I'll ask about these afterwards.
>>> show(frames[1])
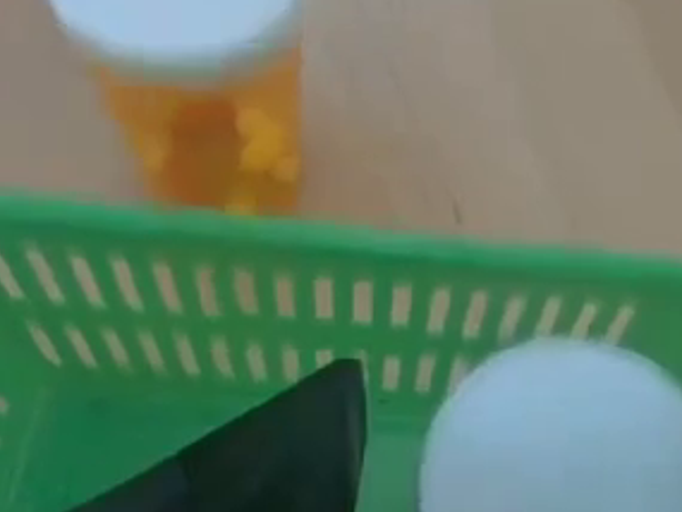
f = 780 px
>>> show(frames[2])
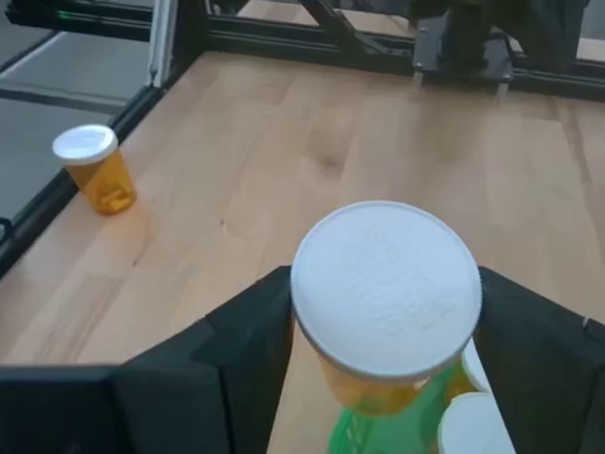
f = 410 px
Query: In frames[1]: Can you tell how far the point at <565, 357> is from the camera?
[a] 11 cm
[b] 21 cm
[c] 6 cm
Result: a
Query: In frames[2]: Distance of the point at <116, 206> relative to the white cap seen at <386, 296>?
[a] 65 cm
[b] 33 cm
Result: b
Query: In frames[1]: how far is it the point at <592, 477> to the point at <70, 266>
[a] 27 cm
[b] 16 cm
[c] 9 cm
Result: c
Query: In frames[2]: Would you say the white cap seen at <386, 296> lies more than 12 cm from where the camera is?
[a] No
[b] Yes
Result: a
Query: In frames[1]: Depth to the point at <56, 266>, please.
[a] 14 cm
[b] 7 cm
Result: a
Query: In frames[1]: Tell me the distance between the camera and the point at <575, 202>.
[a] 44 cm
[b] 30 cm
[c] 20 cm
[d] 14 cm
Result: c
